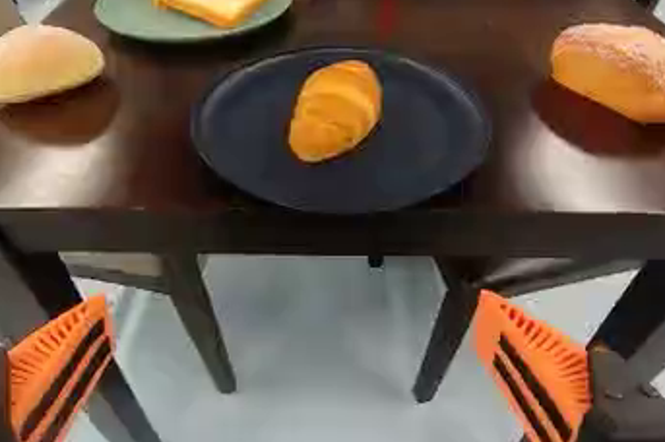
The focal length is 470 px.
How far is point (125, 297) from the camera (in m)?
1.093
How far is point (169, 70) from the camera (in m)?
0.465
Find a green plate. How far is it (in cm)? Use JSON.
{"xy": [126, 10], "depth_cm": 54.4}
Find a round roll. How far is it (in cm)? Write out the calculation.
Location: (634, 70)
Opposite edges: (612, 107), (650, 31)
Size in pixels = sqrt((650 - 612)^2 + (107 - 31)^2) = 85 px
Actual size ≈ 6.9 cm
Depth = focal length * actual size / size in pixels = 470 * 6.9 / 85 = 38.2 cm
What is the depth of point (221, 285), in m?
1.114
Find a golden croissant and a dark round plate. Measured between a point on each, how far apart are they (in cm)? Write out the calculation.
Golden croissant: at (338, 109), depth ≈ 35.2 cm
Dark round plate: at (427, 142), depth ≈ 37.1 cm
Gap in the image plane ≈ 7.6 cm
Depth gap = 37.1 - 35.2 = 1.9 cm
Distance = sqrt(gap in the image plane^2 + depth gap^2) = sqrt(7.6^2 + 1.9^2) = 7.8 cm
